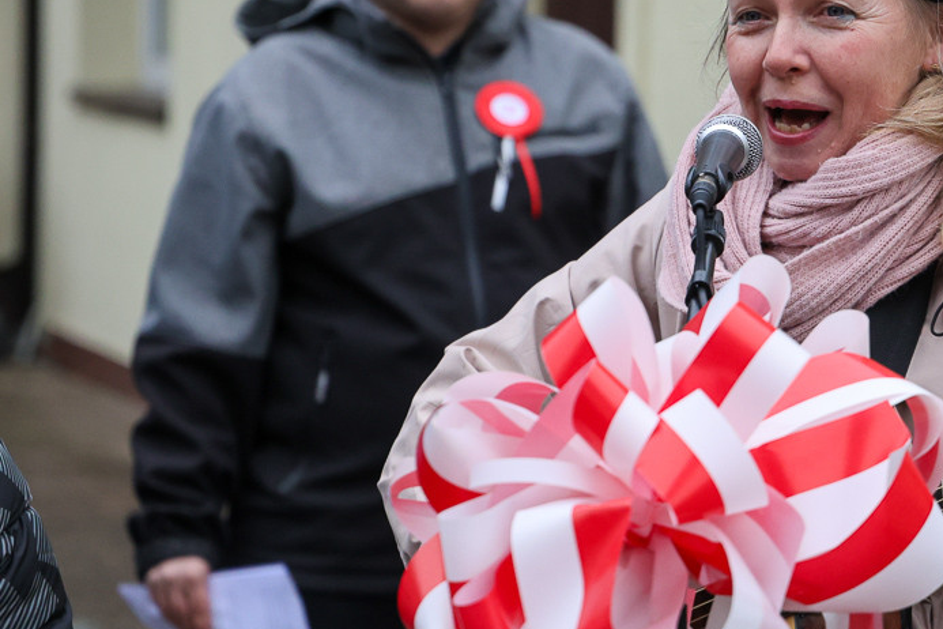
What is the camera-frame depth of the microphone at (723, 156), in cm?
367.8
